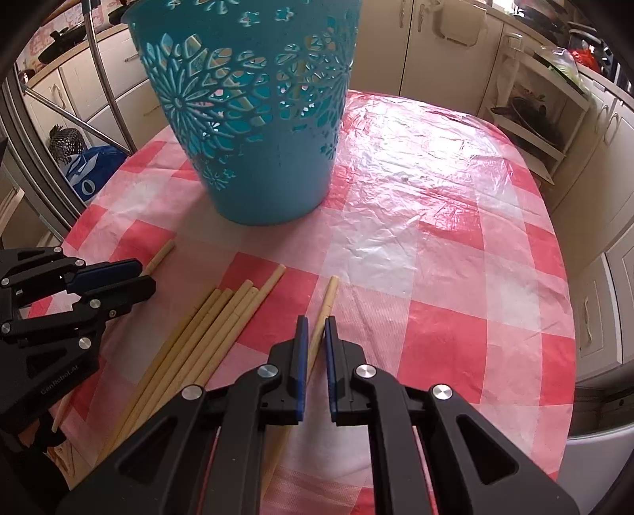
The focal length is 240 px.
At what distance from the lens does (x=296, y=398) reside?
0.228 ft

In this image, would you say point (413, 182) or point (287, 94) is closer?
point (287, 94)

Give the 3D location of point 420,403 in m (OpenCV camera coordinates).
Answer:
(0.033, 0.044, 0.064)

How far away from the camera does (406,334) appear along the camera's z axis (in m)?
0.126

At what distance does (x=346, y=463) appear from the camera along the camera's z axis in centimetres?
9.0

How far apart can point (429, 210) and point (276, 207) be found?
116 mm

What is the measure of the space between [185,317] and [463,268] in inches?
7.21

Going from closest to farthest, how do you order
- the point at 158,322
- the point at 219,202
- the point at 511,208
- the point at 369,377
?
the point at 369,377, the point at 158,322, the point at 219,202, the point at 511,208

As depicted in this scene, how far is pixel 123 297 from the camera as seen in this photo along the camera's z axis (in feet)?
0.353

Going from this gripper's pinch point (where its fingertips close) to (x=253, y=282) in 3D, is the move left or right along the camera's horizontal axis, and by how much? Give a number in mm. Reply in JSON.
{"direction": "left", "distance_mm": 40}

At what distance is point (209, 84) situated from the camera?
2.80 inches

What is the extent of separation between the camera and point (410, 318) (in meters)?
0.131

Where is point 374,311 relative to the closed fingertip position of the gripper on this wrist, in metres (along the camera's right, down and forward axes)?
(0.031, -0.011, 0.005)

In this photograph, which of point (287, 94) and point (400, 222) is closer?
point (287, 94)

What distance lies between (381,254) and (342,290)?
36 millimetres

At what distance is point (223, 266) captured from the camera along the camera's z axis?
0.149 meters

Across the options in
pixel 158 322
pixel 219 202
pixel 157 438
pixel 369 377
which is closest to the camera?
pixel 157 438

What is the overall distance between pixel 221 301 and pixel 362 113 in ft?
0.872

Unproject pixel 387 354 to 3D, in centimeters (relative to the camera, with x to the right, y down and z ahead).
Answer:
(3.7, 4.7, 12.1)

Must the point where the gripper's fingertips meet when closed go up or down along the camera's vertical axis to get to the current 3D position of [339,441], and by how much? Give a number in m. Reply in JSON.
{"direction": "down", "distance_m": 0.050}

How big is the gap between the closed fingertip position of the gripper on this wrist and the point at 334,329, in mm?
24

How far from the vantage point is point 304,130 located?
110 millimetres

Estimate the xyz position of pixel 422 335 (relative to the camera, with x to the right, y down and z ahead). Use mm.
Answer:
(60, 40, 125)

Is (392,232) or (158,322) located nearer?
(158,322)

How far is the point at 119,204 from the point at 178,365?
7.15 inches

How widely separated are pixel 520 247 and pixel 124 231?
344 millimetres

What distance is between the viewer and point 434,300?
136 millimetres
